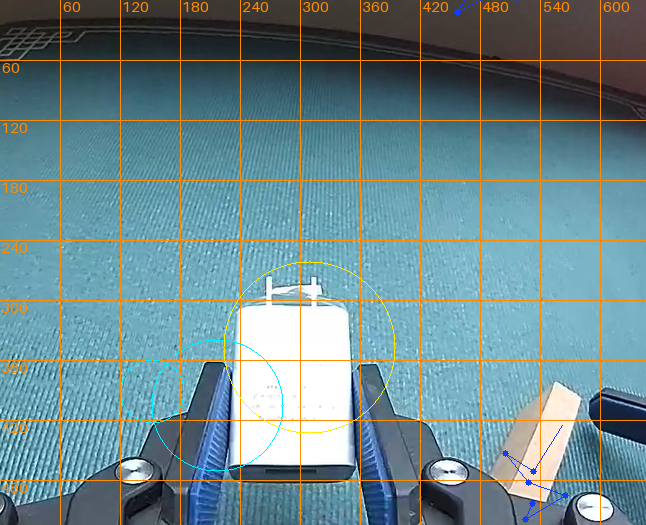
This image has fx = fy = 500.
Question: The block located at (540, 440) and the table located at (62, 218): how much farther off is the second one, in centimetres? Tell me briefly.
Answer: 6.9 centimetres farther.

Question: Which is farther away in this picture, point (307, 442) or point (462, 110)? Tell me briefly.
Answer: The farther one is point (462, 110).

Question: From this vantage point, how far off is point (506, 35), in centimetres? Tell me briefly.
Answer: Close to 42.2 centimetres.

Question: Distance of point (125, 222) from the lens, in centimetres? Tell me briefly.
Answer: The depth is 21.9 centimetres.

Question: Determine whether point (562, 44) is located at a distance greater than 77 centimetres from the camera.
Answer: No.

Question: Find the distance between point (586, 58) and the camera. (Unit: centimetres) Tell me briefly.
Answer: 43.7 centimetres.

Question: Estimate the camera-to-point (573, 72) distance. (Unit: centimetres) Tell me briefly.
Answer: That's 45.2 centimetres.

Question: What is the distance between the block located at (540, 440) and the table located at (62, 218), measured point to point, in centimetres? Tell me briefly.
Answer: It's about 22.4 centimetres.

